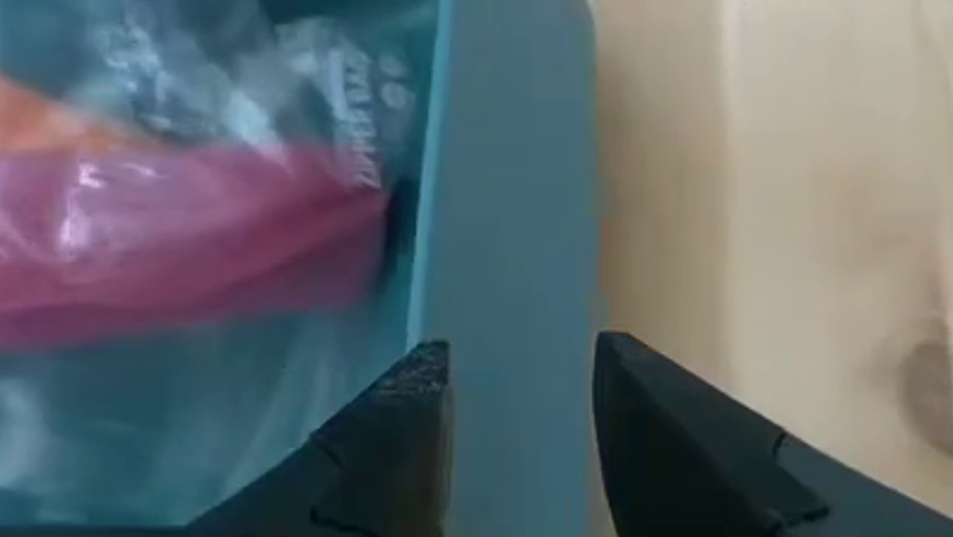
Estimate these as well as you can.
Suppose a half-photo thumbnail must include the pink roll at (143, 251). Which half, right or left, should it show?
Left.
Quick one, camera's view: which side of the pink roll at (143, 251) is closer to the gripper, right or left?
Right.
